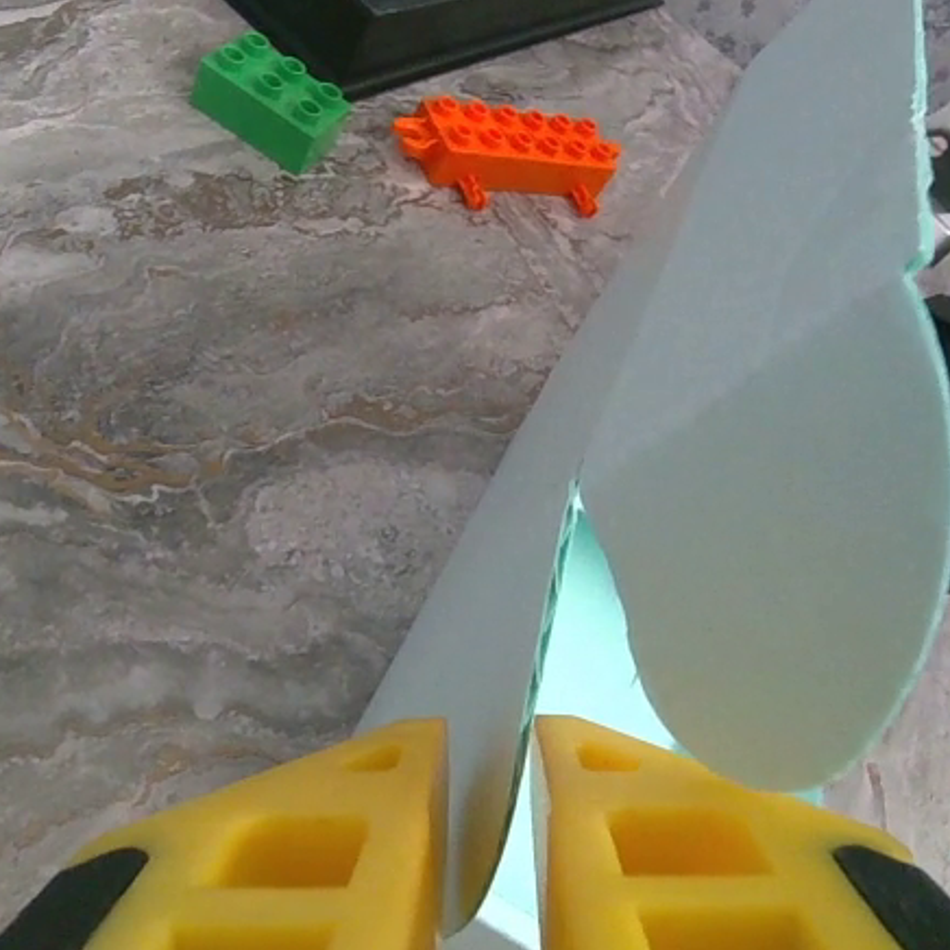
Question: Would turning the camera to the left make the green brick at (253, 90) drift toward the edge of the frame?
Answer: no

Question: If a reach ended at the green brick at (253, 90) instead of the orange brick at (480, 149), which way must the arm go to fix it, right or left?
Answer: right

